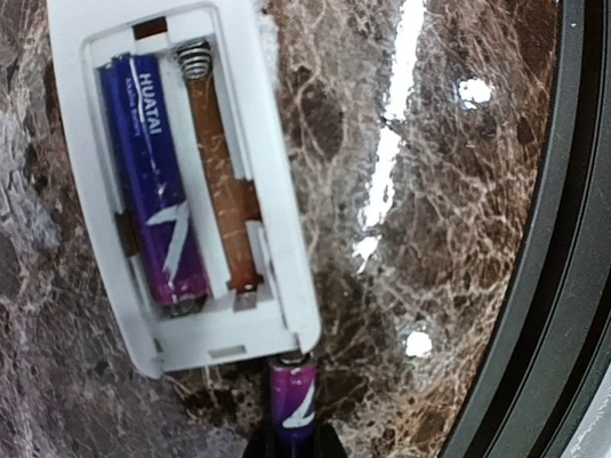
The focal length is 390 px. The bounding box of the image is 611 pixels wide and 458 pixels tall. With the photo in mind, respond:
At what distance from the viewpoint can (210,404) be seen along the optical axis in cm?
8.9

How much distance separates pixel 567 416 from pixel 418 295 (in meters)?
0.083

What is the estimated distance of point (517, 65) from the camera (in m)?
0.080

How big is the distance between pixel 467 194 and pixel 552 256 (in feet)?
0.109

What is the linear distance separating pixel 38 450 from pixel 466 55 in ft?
0.531

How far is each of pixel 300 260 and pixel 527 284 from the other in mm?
67

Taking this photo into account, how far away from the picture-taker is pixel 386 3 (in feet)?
0.246

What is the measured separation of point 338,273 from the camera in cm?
8.6

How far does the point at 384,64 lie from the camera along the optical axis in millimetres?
78

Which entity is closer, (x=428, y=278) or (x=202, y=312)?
(x=202, y=312)

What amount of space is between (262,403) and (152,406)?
0.094ft

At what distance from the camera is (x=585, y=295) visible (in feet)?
0.311

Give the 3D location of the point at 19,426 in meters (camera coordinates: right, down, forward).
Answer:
(-0.086, 0.060, 0.086)

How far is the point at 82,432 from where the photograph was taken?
0.289 ft

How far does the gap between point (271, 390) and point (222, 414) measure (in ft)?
0.061

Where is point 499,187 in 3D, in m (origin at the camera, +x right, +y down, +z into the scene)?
(0.046, -0.010, 0.086)

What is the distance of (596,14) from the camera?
0.260 ft

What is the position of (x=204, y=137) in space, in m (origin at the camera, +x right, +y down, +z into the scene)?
(-0.018, -0.017, 0.068)

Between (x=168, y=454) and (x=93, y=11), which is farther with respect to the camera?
(x=168, y=454)

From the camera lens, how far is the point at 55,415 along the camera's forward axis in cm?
8.6
